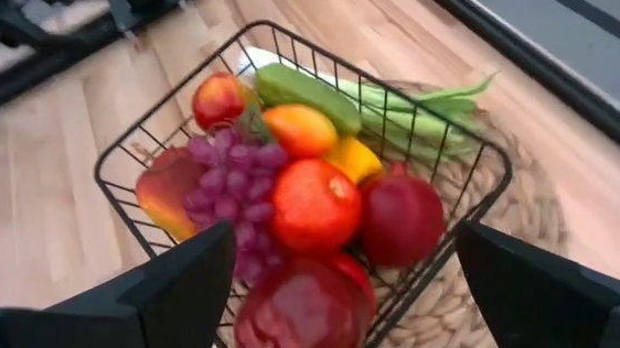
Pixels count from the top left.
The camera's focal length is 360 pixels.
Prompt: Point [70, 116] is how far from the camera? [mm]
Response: Roughly 568 mm.

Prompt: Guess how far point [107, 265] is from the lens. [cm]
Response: Roughly 43.0 cm.

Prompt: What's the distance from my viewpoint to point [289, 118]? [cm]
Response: Roughly 28.7 cm.

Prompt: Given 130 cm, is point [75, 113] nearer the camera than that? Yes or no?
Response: Yes.

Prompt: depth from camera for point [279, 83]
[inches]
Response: Roughly 13.0 in.

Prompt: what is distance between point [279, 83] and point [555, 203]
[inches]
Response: Roughly 11.2 in.

